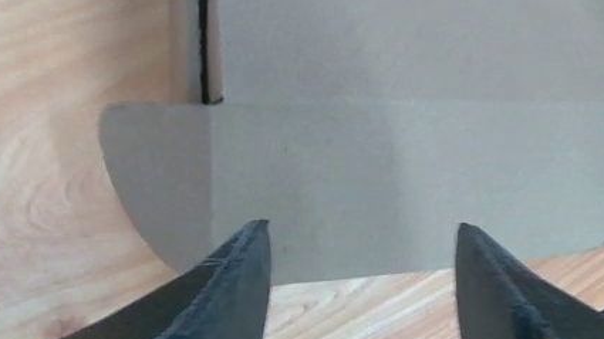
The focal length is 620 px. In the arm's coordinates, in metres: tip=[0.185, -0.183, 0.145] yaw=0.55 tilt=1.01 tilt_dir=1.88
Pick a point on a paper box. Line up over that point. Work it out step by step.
Paper box: at (492, 48)
Going straight down, the gripper lands at: (309, 227)
Error right in the image ≈ 0.066 m
Error up in the image ≈ 0.063 m
Image right, in the arm's axes = (cos(yaw), sin(yaw)) = (cos(0.55), sin(0.55)) = (0.853, 0.523)
Image up, in the arm's axes = (-sin(yaw), cos(yaw)) = (-0.523, 0.853)
Move = error right × image right + error up × image up = 0.066 × (0.853, 0.523) + 0.063 × (-0.523, 0.853) = (0.023, 0.088) m
Goal = tip + move = (0.185, -0.183) + (0.023, 0.088) = (0.208, -0.095) m
Length of the move = √(0.023² + 0.088²) = 0.091 m
Lined up already (within 0.02 m)? 0.091 ≥ 0.02, so no
